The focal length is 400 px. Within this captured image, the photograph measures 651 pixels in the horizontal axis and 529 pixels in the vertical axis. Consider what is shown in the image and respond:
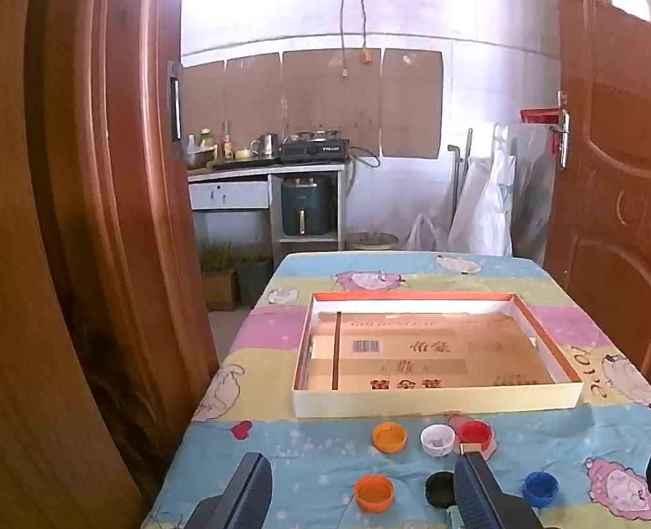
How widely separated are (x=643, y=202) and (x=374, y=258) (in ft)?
2.060

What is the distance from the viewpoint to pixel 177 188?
14.94 inches

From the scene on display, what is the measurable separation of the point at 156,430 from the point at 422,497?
0.779ft

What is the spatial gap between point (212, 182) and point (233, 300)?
62.7 cm

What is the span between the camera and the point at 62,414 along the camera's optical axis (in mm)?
212

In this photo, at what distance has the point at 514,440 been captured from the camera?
31.3 centimetres

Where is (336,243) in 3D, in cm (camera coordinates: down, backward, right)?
(-10.6, -200.8, 5.6)

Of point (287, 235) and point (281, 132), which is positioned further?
point (281, 132)

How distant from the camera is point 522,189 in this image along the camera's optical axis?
174.1 centimetres

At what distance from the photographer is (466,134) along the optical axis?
2167 mm

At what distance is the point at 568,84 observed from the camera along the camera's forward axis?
38.48 inches

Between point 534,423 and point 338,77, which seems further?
point 338,77

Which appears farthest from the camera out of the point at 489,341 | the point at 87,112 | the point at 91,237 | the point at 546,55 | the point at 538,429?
the point at 546,55

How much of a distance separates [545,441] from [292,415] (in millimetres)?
248

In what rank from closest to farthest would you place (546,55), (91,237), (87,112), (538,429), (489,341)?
(87,112), (91,237), (538,429), (489,341), (546,55)

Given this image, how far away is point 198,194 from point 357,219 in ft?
3.000

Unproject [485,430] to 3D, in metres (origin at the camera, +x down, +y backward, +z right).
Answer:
(0.146, -0.320, 0.146)

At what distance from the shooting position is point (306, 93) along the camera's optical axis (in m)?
2.191

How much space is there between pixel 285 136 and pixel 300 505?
7.313 ft

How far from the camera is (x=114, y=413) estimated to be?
28.0cm

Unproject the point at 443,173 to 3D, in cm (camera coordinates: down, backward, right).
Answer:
(-55.0, -222.7, 66.2)

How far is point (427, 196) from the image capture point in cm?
226.5

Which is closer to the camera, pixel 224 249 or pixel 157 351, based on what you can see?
pixel 157 351
